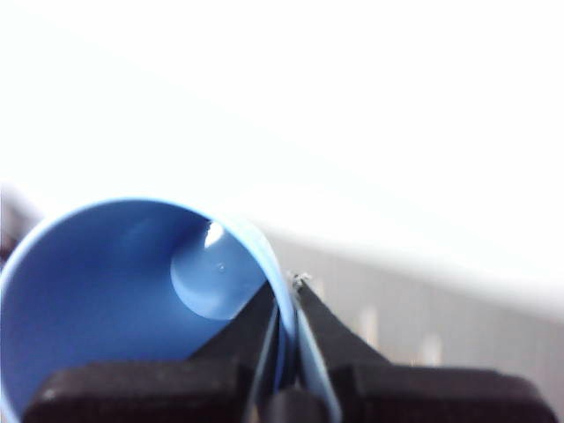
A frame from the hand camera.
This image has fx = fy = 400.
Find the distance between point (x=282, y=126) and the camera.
66.4 cm.
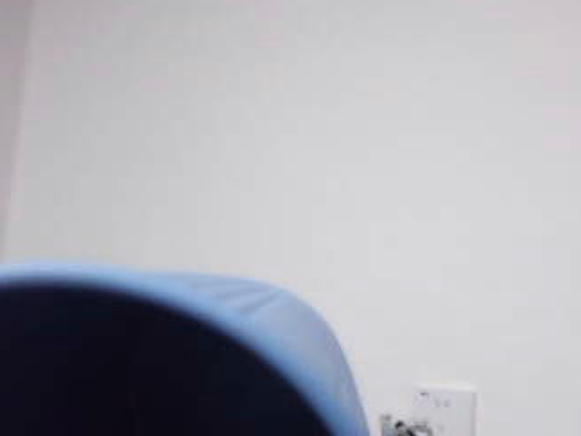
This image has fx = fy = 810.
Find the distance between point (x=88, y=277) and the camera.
10.6 cm.
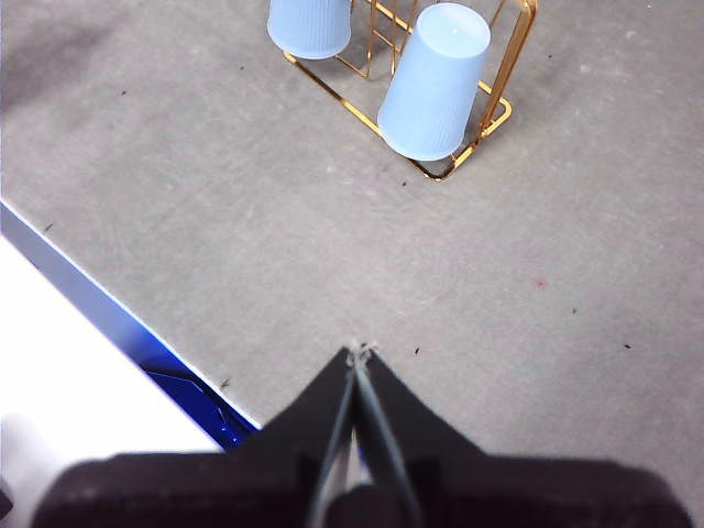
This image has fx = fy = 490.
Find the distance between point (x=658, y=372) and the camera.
43.2 cm.
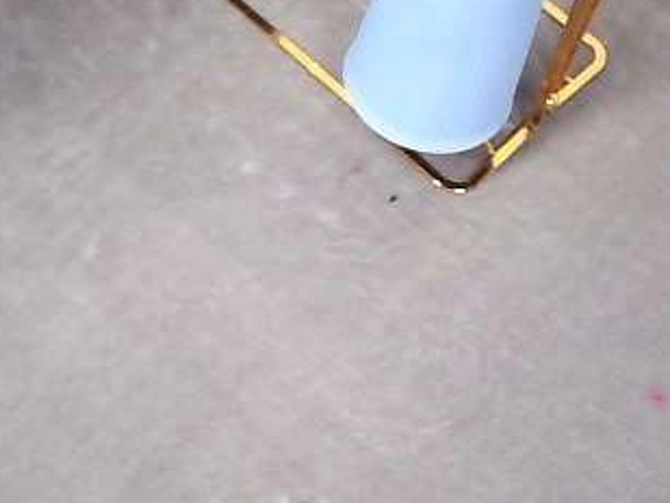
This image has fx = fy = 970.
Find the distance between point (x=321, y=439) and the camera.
43.4 cm.
